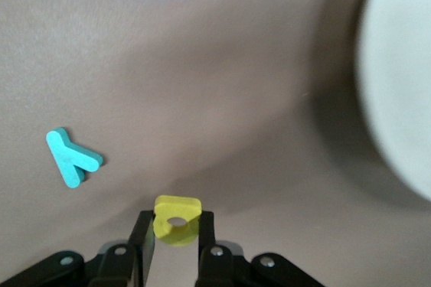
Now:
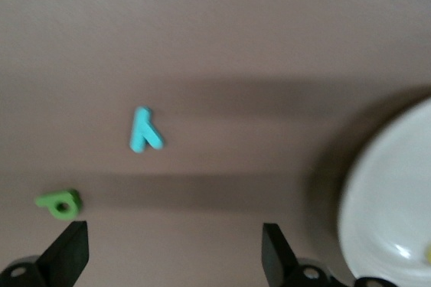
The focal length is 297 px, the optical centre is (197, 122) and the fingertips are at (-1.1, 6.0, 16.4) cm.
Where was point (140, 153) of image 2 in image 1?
[82, 186]
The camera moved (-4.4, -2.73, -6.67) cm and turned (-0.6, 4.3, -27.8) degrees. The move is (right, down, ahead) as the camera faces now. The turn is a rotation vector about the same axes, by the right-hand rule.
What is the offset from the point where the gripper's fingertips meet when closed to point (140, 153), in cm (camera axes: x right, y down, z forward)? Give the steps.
In image 1: (82, 186)
Lens distortion: small
Without the rotation = (82, 186) rotated by (0.6, -4.3, 27.8) degrees = (40, 117)
Parallax in x = 40 − 140 = -100 px
Pixels from centre = 40 − 197 = -157 px
Depth = (focal length × move right − pixels from centre × move ahead) / parallax = (297 × (-4.4) − (-157) × (-6.67)) / (-100) = (-1306.8 − 1047.19) / (-100) = -2353.99 / (-100) = 23.5 cm
Right of the camera = (x − centre x) × depth / focal length = (140 − 197) × 23.5 / 297 = -4.5 cm
Down from the camera = (y − centre y) × depth / focal length = (153 − 122) × 23.5 / 297 = 2.5 cm
Offset = (right, down, depth) − fingertips = (-4.5, 2.5, 23.5) − (-1.1, 6.0, 16.4) = (-3.4, -3.5, 7.1) cm
Would the fingertips close on that exact spot? no
